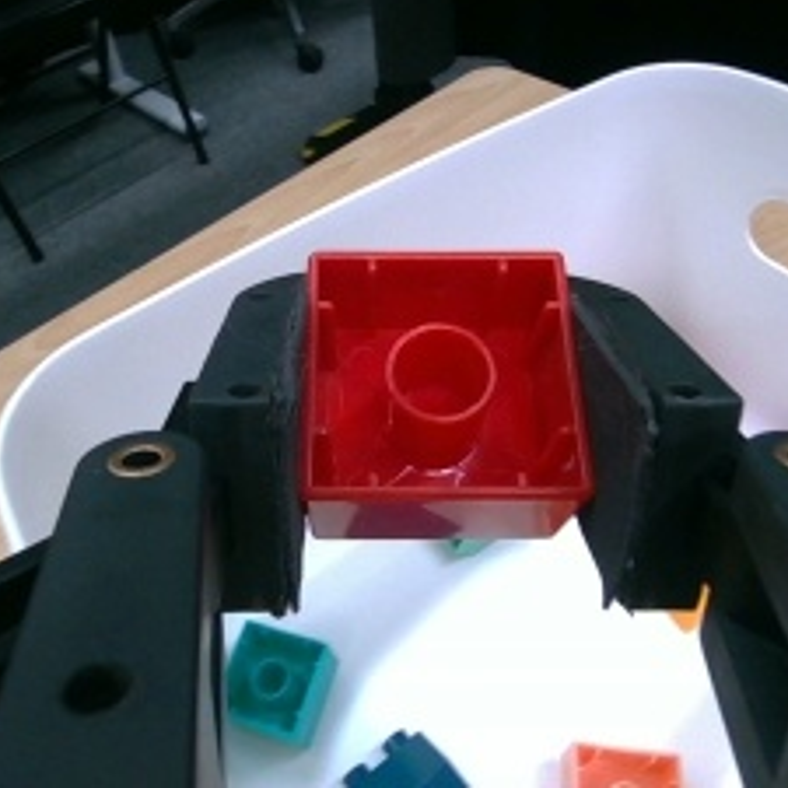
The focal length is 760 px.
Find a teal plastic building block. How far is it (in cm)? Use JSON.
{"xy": [285, 663], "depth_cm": 25.3}
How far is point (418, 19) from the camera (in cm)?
149.3
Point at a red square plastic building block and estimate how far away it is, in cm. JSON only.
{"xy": [432, 365], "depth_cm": 10.7}
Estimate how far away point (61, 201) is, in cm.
172.2
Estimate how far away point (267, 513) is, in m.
0.081
